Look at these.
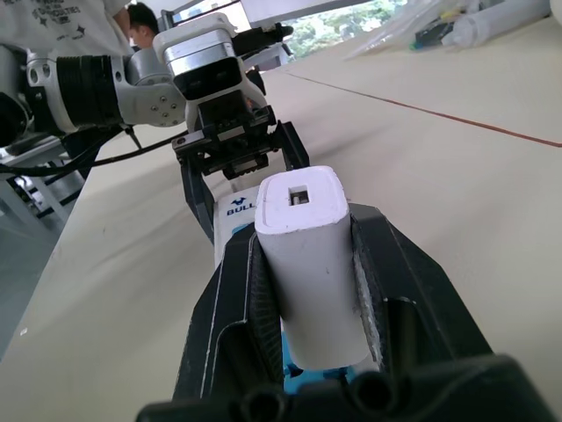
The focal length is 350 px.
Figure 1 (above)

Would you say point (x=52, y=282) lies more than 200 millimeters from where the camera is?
Yes
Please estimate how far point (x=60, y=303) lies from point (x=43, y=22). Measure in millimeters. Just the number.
998
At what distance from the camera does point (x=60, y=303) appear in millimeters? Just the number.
258
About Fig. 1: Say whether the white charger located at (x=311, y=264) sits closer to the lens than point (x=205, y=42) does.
Yes
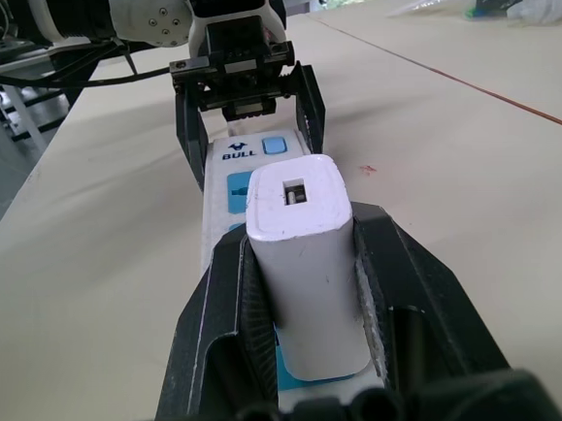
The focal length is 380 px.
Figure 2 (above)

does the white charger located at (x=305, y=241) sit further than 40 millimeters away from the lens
Yes
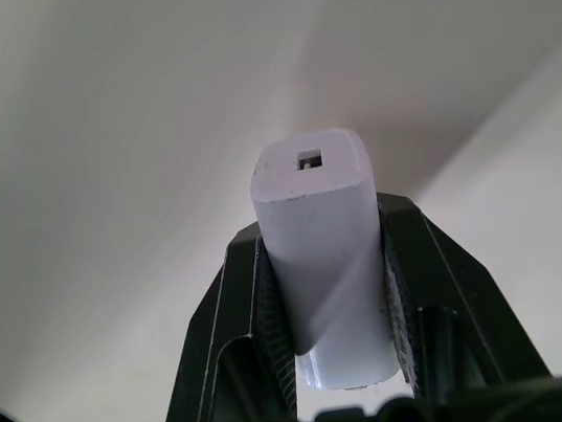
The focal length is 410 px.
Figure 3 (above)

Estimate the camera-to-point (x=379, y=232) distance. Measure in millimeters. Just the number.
75
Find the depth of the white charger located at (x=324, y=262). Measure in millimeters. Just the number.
73
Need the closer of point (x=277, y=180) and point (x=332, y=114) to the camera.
point (x=277, y=180)
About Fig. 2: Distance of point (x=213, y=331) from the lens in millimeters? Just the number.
63
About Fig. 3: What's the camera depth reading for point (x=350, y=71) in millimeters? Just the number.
100
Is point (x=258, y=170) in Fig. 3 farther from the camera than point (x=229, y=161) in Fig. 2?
No
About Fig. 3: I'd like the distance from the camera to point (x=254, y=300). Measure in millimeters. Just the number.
66
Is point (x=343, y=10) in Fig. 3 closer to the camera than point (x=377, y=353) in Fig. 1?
No
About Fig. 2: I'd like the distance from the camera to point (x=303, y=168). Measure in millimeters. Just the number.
98
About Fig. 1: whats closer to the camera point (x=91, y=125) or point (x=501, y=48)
point (x=91, y=125)
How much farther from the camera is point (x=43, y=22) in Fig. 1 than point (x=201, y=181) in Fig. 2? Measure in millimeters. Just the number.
712
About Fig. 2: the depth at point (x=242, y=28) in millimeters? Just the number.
228
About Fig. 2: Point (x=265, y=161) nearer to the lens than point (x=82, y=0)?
Yes
